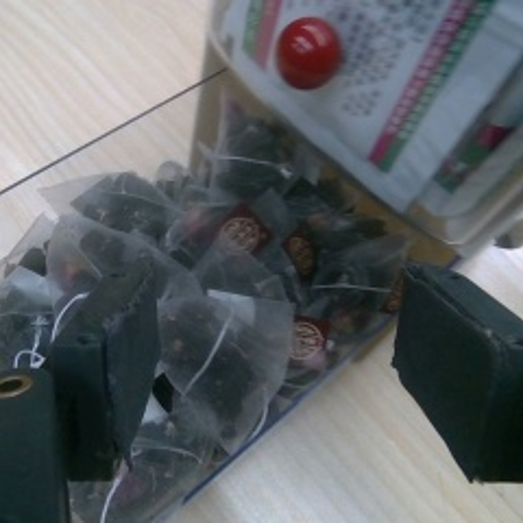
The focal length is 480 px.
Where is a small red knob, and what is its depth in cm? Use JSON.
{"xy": [308, 42], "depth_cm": 11.7}
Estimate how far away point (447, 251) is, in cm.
14.5
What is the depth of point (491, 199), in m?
0.128
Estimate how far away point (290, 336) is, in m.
0.171
